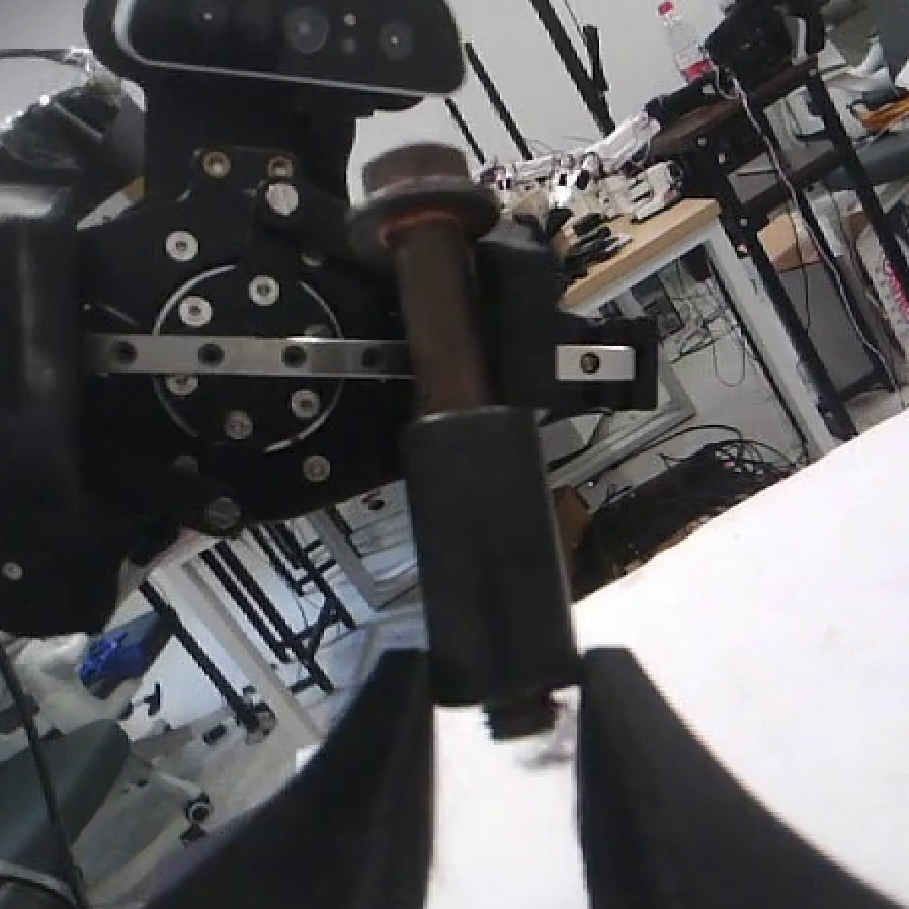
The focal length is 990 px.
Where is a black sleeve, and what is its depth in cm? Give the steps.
Pixel: (490, 565)
Endpoints: (472, 411), (509, 700)
Size in pixels = sqrt((509 - 472)^2 + (700 - 411)^2) = 291 px
Actual size ≈ 3.4 cm
Distance = focal length * actual size / size in pixels = 990 * 3.4 / 291 = 11.6 cm
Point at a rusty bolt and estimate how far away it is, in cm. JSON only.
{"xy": [426, 243], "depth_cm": 12.9}
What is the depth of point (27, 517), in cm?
16.9
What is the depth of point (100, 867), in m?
2.244
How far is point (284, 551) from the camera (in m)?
3.145
